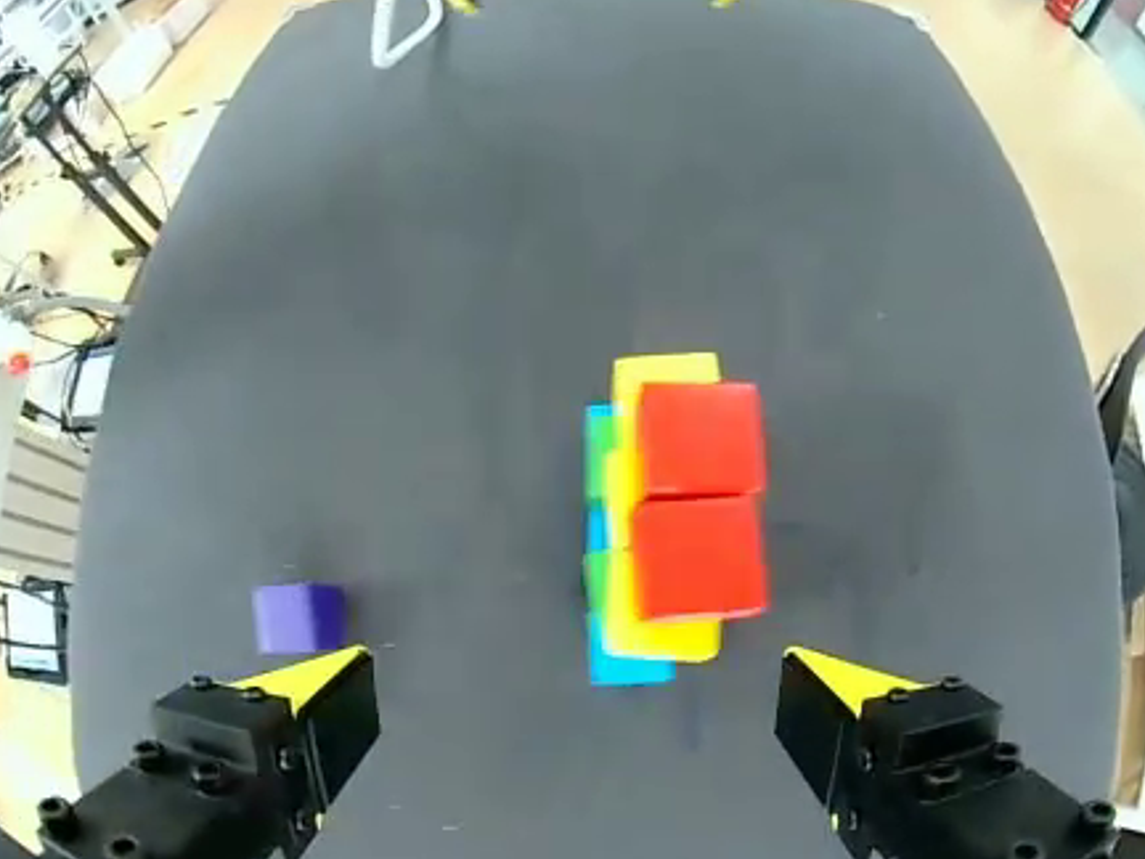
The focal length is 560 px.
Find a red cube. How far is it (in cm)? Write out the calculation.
Location: (701, 428)
Opposite edges: (637, 442), (761, 438)
Span in pixels = √((761 − 637)² + (442 − 438)²) = 124 px
True span ≈ 3.2 cm
Depth = focal length × true span / span in pixels = 560 × 3.2 / 124 = 14.5 cm
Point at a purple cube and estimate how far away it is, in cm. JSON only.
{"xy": [300, 613], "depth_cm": 20.8}
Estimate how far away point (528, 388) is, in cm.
26.8
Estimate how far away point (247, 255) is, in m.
0.29
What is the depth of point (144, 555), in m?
0.24
